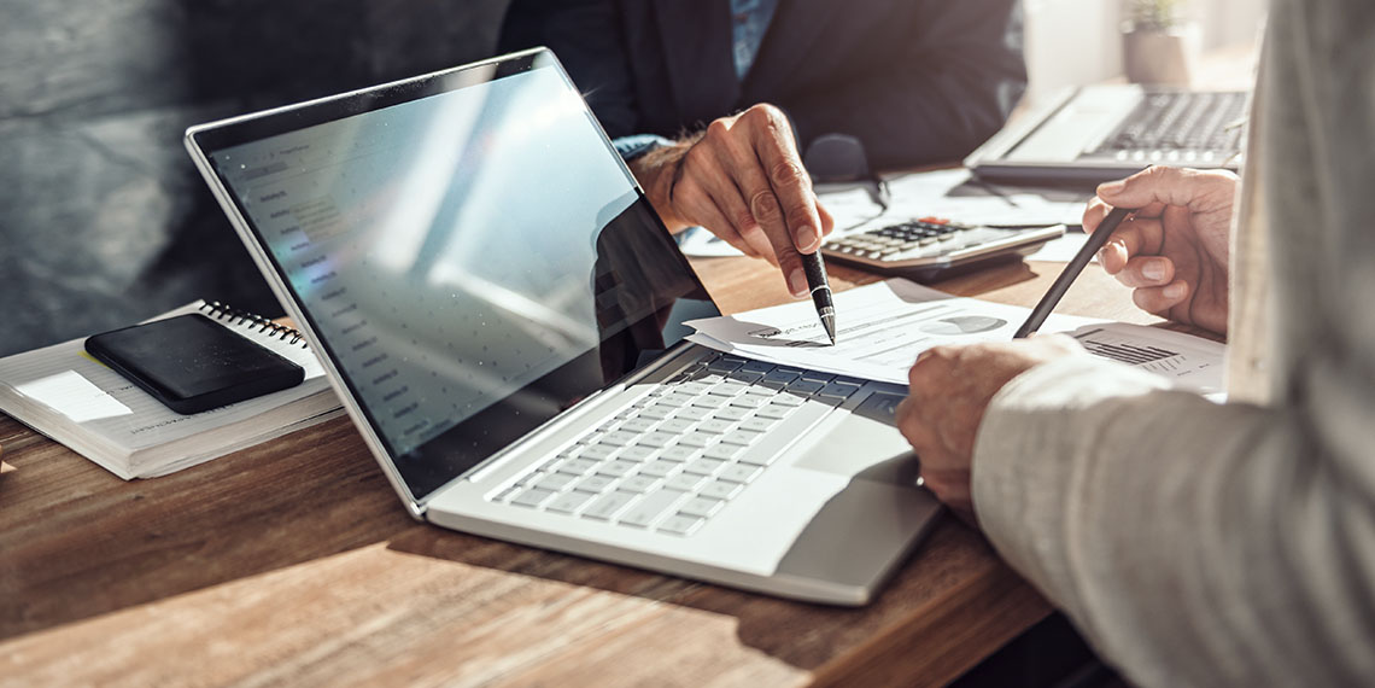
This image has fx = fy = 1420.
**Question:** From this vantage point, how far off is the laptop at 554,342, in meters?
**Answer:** ~0.77 meters

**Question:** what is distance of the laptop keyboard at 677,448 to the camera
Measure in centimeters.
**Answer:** ~70 centimeters

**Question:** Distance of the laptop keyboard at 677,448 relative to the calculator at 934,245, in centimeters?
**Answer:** ~37 centimeters

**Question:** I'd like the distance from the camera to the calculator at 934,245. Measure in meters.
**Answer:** ~0.99 meters

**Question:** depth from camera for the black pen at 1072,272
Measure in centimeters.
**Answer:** ~86 centimeters

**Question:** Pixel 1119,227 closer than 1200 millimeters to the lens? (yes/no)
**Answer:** yes

